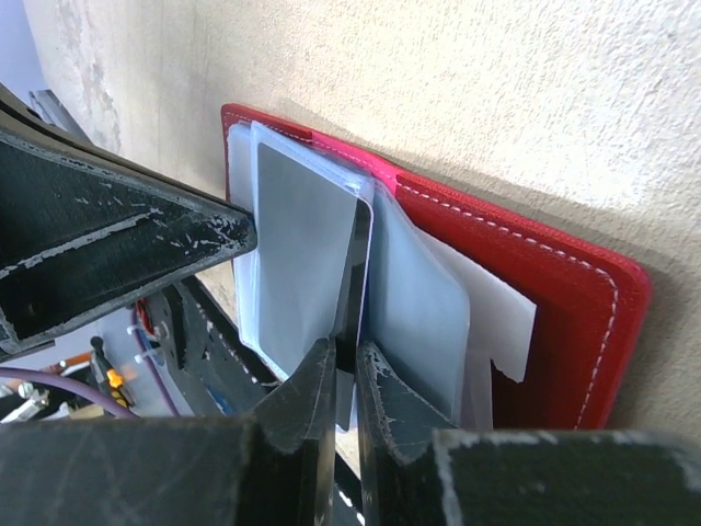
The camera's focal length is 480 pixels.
<question>Depth reading at the spot at (485, 390) (centimeters)? Reply in plain English.</question>
<answer>The estimated depth of the spot at (485, 390) from the camera is 10.9 cm.</answer>
<question>Which object lies further away from the lens, the spot at (390, 199) or the spot at (39, 24)? Reply in plain English.</question>
<answer>In terms of distance to the camera, between the spot at (390, 199) and the spot at (39, 24) the larger belongs to the spot at (39, 24).</answer>
<question>Less than 7 cm from the camera: is that where the spot at (328, 112) is?</question>
<answer>Nope.</answer>
